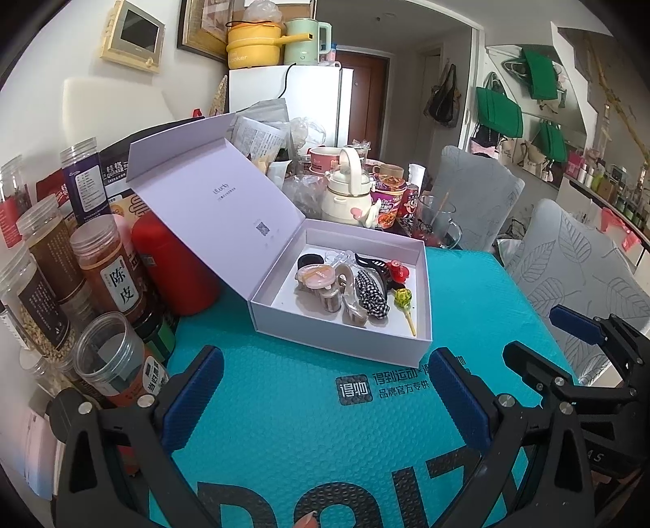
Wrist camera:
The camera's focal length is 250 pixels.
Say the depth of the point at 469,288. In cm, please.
40.6 cm
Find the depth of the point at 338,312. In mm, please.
352 mm
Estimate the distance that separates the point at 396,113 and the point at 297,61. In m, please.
2.849 m
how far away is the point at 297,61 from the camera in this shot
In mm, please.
726 mm
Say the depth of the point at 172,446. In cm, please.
5.5 cm
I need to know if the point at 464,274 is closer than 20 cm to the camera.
No
